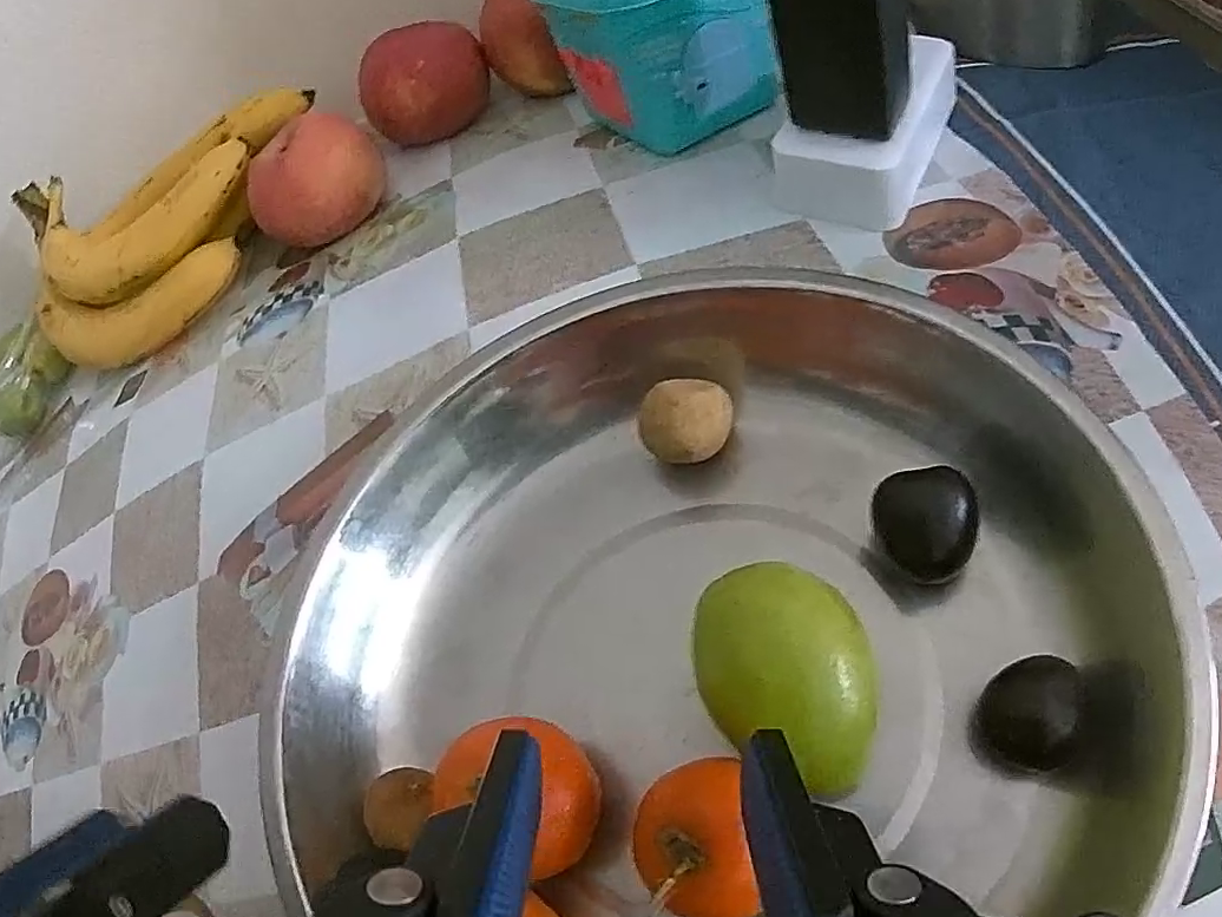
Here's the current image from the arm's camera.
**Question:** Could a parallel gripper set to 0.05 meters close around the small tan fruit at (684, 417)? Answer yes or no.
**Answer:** yes

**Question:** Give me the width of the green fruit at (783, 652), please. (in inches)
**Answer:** Best guess: 1.8 inches.

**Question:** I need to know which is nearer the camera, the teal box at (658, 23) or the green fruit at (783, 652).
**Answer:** The green fruit sits closer.

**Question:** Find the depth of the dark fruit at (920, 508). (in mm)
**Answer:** The depth is 162 millimeters.

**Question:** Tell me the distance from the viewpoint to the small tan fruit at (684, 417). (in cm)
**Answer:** About 19.3 centimeters from the camera.

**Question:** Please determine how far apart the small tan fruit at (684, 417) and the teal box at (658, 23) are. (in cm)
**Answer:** Best guess: 16.4 centimeters.

